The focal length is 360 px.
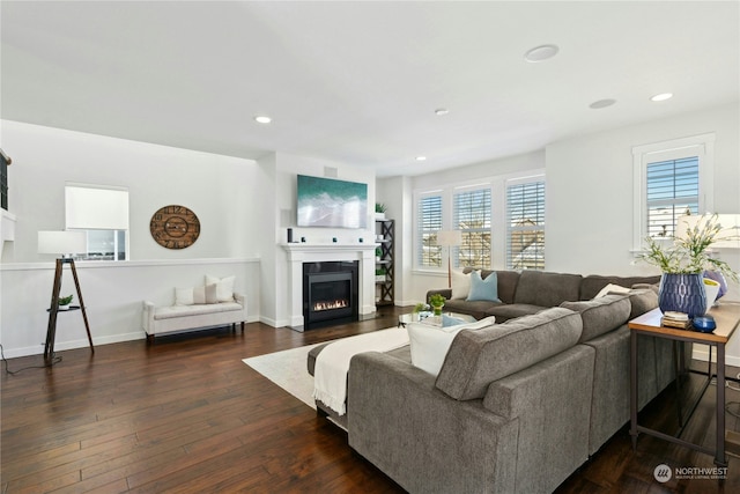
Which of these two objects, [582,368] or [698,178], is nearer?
[582,368]

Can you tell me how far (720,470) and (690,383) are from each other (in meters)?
1.58

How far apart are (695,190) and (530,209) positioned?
81.2 inches

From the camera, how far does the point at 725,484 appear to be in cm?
193

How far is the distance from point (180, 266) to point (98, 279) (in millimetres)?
971

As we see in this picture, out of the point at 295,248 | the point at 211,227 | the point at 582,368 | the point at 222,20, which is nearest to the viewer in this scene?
the point at 582,368

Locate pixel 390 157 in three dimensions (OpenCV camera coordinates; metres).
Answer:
(0.33, -1.45, 5.84)

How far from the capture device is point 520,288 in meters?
4.95

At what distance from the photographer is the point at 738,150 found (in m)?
3.62

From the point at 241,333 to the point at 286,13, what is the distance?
4210mm

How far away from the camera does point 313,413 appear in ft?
9.02

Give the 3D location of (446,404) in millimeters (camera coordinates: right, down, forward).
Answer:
(340, 695, 1585)

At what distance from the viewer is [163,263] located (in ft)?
16.7

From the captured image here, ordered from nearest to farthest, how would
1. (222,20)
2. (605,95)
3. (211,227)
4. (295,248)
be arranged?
(222,20)
(605,95)
(295,248)
(211,227)

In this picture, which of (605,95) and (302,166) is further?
(302,166)

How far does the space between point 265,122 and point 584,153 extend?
13.4ft

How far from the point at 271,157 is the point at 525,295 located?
425 centimetres

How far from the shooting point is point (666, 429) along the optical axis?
2.46 m

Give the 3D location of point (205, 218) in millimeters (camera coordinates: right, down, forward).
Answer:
(-3078, -540, 6699)

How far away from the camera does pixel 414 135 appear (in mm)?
4660

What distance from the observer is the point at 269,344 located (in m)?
4.59

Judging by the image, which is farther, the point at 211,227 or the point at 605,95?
the point at 211,227

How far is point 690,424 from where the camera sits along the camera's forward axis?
100 inches
